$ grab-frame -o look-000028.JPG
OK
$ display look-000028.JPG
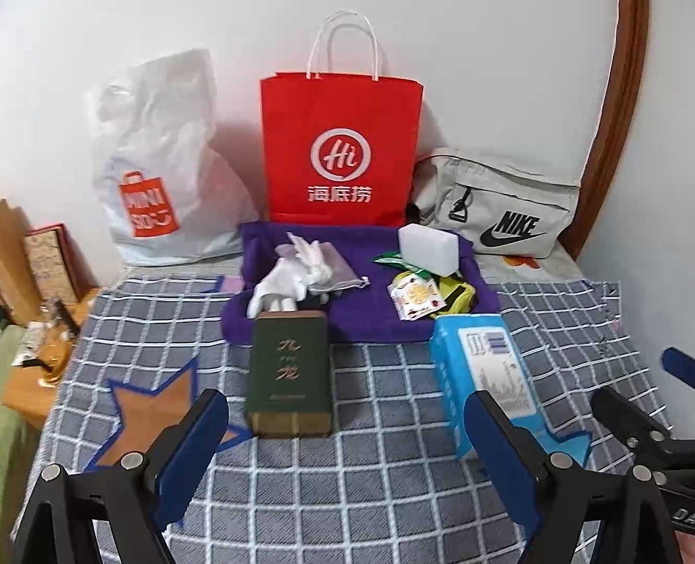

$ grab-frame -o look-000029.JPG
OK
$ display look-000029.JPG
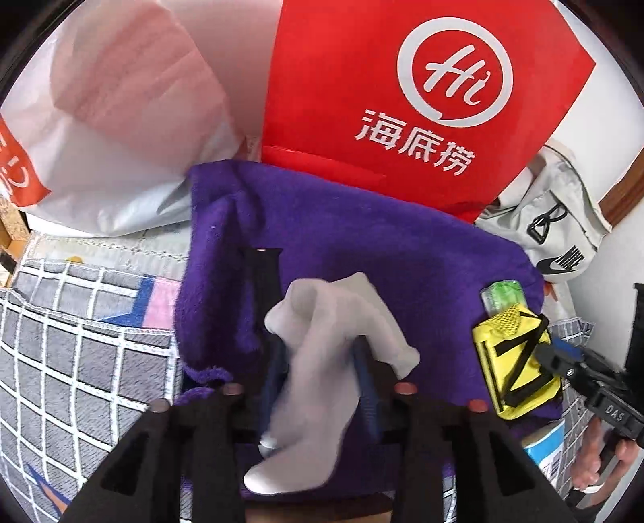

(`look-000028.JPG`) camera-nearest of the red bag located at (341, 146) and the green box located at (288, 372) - The green box.
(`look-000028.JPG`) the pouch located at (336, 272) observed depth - 17.5 in.
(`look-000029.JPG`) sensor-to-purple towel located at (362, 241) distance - 7.9 in.
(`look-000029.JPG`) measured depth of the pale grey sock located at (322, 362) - 4.2 in.
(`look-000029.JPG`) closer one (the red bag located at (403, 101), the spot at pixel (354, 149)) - The red bag located at (403, 101).
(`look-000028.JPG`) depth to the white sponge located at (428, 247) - 16.0 in.
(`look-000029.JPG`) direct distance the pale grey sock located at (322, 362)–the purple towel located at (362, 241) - 4.8 in.
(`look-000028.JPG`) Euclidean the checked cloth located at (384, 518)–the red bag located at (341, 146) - 18.2 in.
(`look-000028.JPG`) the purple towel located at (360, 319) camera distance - 14.9 in.
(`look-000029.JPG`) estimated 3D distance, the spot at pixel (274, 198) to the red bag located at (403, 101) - 4.6 in.
